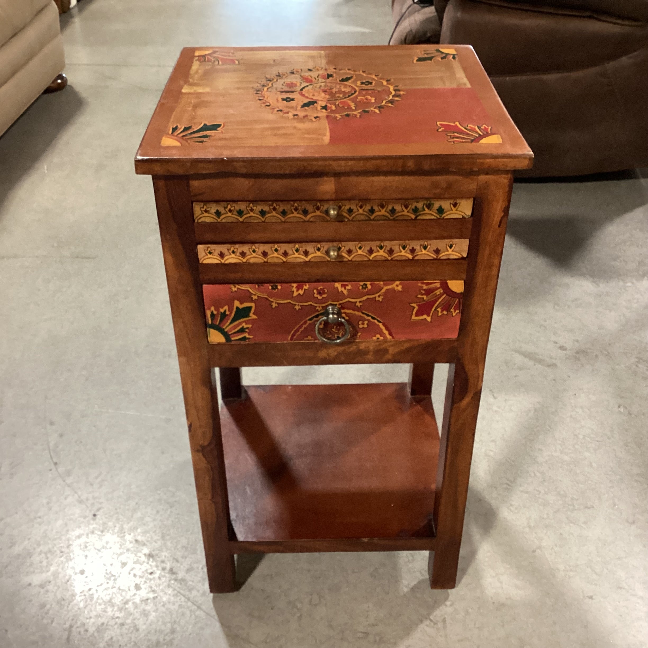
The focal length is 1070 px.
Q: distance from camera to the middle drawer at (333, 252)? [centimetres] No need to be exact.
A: approx. 117 cm
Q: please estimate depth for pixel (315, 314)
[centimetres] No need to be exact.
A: approx. 122 cm
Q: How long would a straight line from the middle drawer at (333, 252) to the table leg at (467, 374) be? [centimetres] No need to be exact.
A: approx. 23 cm
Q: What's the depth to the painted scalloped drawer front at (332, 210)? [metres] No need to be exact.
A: approx. 1.14 m
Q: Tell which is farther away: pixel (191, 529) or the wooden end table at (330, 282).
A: pixel (191, 529)
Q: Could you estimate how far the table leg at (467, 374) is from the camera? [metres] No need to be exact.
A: approx. 1.27 m
